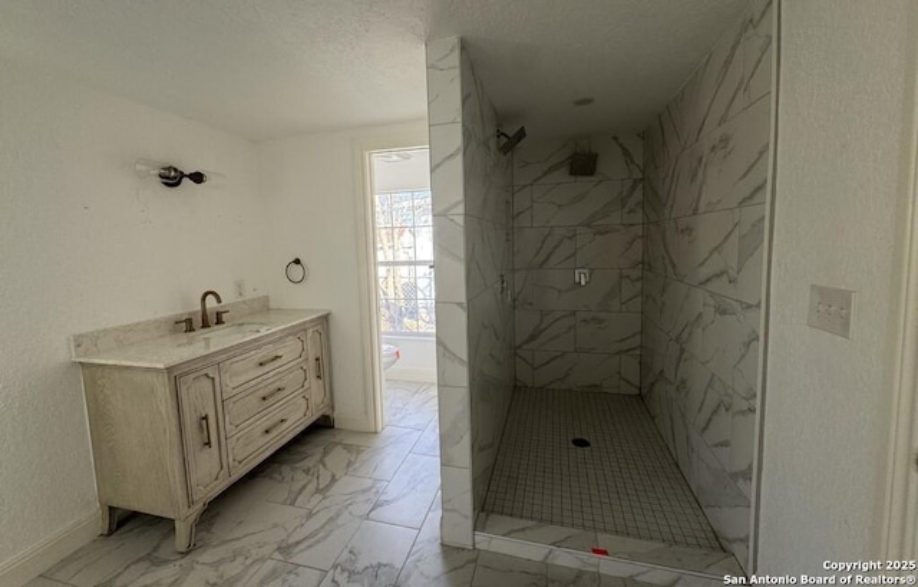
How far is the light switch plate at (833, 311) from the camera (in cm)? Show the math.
Opposite edges: (834, 287), (828, 333)
Actual size ~ 11.8 cm
Apparent size = sqrt((834 - 828)**2 + (333 - 287)**2) = 46 px
Focal length ~ 370 px
Depth = focal length * actual size / apparent size = 370 * 11.8 / 46 = 94.9 cm
